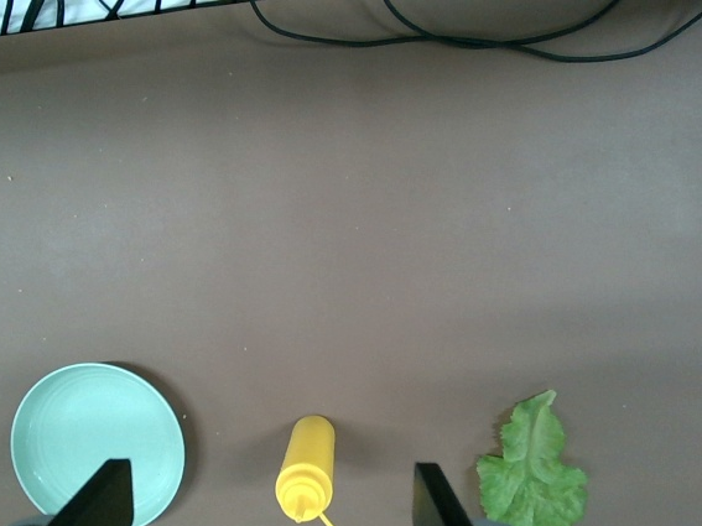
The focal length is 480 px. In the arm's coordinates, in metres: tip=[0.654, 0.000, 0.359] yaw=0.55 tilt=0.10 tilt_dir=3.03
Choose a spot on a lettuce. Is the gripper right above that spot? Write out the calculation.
Lettuce: at (533, 470)
Going straight down, the gripper lands at: (322, 335)
Offset right in the image: about 0.222 m
Offset up in the image: about -0.147 m
Image right, in the arm's axes = (cos(yaw), sin(yaw)) = (cos(0.55), sin(0.55)) = (0.853, 0.523)
Image up, in the arm's axes = (-sin(yaw), cos(yaw)) = (-0.523, 0.853)
Move = offset right * image right + offset up * image up = 0.222 * (0.853, 0.523) + (-0.147) * (-0.523, 0.853) = (0.266, -0.009) m
New position = tip + move = (0.654, 0.000) + (0.266, -0.009) = (0.920, -0.009) m
Distance to move = sqrt(0.266^2 + (-0.009)^2) = 0.266 m
Lined up (within 0.02 m)? 0.266 >= 0.02, so no
